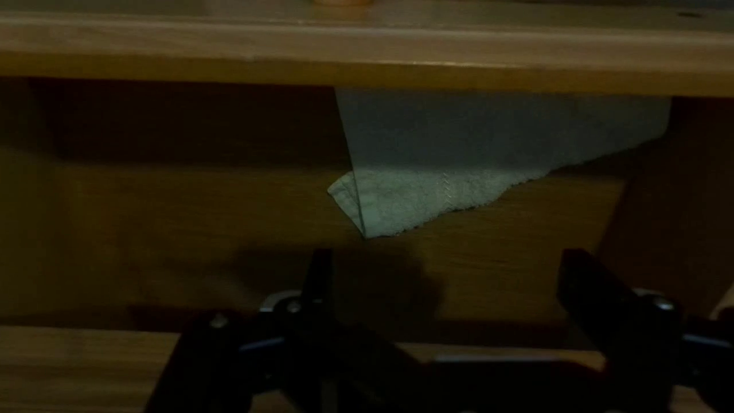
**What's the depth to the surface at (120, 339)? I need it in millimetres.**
~254 millimetres

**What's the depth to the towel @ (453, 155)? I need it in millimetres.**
~328 millimetres

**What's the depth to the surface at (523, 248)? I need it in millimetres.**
~388 millimetres

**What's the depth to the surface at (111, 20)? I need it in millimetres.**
~174 millimetres

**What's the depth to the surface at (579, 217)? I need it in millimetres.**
~365 millimetres

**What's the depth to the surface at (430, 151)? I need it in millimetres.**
~328 millimetres

